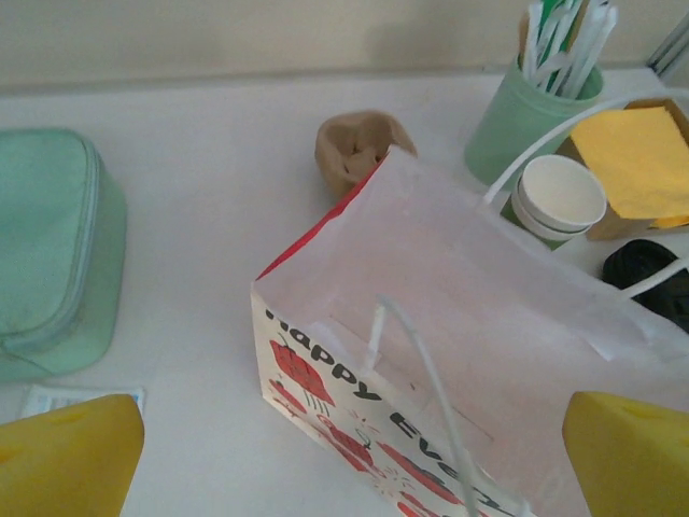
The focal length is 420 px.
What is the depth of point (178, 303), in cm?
44.7
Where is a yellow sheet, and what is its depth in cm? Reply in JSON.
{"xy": [635, 150], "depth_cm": 59.7}
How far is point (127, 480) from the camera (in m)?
0.091
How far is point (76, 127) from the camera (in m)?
0.541
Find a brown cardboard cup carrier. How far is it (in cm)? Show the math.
Position in the image: (352, 140)
Edge pixels: (319, 167), (399, 122)
Apparent span = sqrt((399 - 319)^2 + (167 - 122)^2) = 92 px
True span ≈ 11.2 cm
Distance from the camera = focal length * true span / apparent span = 420 * 11.2 / 92 = 51.1 cm
